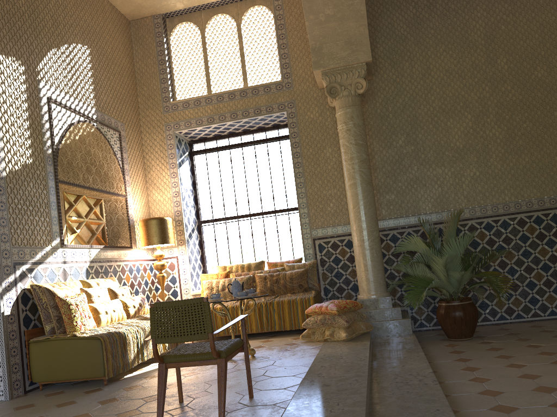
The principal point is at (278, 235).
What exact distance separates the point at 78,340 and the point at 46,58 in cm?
510

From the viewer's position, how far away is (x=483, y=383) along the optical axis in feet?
20.1

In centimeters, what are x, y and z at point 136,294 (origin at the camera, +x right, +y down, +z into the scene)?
(-314, 130, 1067)

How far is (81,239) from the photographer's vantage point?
30.7 ft

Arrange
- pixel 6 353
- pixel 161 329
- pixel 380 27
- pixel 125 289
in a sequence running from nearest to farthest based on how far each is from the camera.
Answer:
pixel 161 329, pixel 6 353, pixel 125 289, pixel 380 27

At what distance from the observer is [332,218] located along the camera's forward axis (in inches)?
430

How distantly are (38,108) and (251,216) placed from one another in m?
5.56

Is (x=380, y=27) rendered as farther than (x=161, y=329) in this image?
Yes

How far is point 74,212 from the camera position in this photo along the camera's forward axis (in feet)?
30.6

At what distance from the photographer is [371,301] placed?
31.9 ft

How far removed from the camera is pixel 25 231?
7496 millimetres

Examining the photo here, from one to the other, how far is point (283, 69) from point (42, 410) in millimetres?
8637

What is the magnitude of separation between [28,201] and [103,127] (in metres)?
3.11

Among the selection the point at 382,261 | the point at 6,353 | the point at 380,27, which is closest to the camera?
the point at 6,353

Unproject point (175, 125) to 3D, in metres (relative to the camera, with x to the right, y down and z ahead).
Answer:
(-2.52, -2.70, 11.76)

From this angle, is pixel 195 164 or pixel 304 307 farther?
pixel 195 164

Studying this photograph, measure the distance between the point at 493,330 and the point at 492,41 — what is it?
6151mm

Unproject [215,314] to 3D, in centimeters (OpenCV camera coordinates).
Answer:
(-130, 165, 999)

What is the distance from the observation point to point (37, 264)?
7669 millimetres

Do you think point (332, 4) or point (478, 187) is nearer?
point (332, 4)

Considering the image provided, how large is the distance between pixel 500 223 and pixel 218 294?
20.5 feet

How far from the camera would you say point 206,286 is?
1068 centimetres

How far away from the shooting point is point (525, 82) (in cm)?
1023
